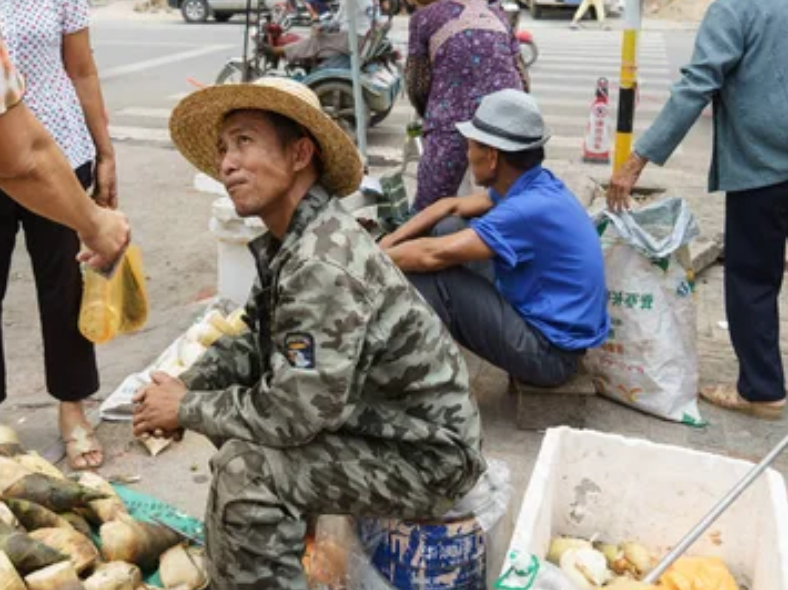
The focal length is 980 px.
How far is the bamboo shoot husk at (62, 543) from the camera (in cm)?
231.1
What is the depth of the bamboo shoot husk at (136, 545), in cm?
240.8
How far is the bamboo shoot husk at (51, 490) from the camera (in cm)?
253.7
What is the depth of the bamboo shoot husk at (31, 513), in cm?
244.1
